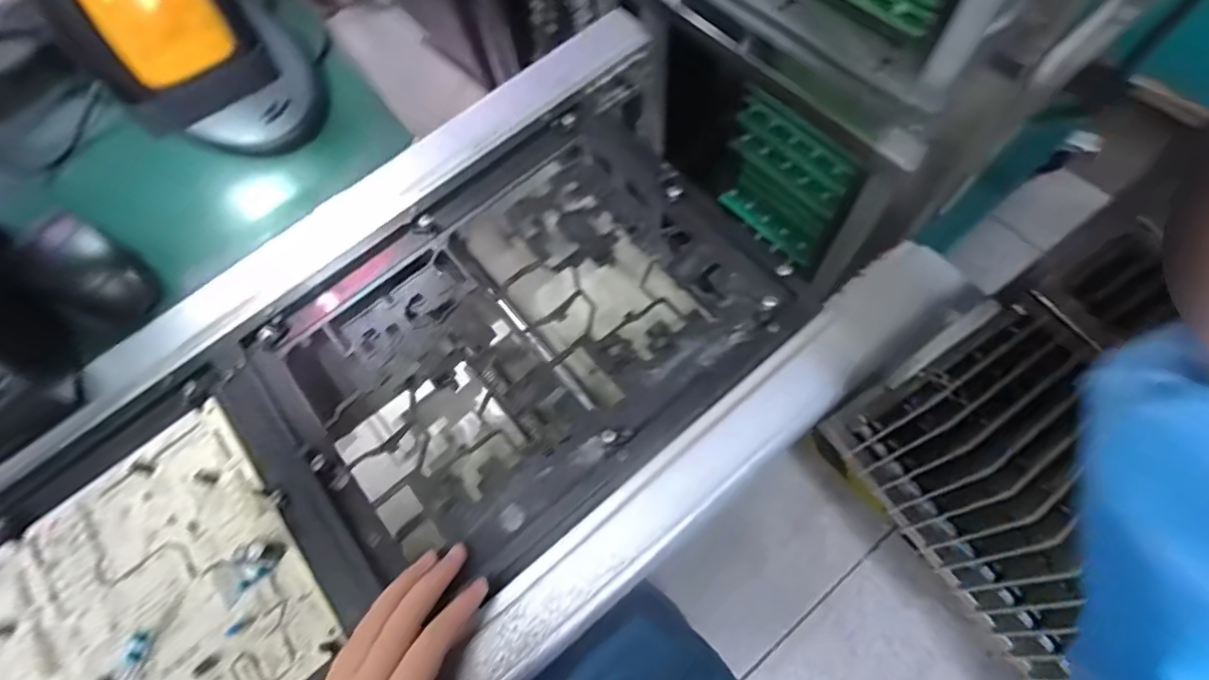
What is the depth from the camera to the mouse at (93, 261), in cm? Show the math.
Opposite edges: (26, 230), (149, 312)
True span across the view ~ 10.7 cm
Apparent span = sqrt((149 - 26)**2 + (312 - 230)**2) = 148 px
Focal length ~ 570 px
Depth = focal length * true span / apparent span = 570 * 10.7 / 148 = 41.2 cm
